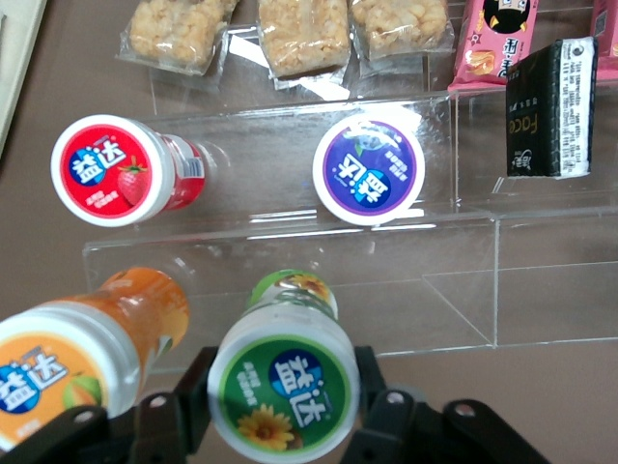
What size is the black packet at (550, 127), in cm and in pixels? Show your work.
True span ≈ 7.1 cm
Edge pixels: (549, 176), (552, 43)
Span in pixels = √((552 - 549)² + (176 - 43)²) = 133 px
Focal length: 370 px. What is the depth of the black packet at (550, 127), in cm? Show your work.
Depth = focal length × true span / span in pixels = 370 × 7.1 / 133 = 19.8 cm
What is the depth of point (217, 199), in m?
0.350
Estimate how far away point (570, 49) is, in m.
0.197
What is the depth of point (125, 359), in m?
0.134
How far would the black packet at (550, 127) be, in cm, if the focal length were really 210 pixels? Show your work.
Depth = focal length × true span / span in pixels = 210 × 7.1 / 133 = 11.2 cm
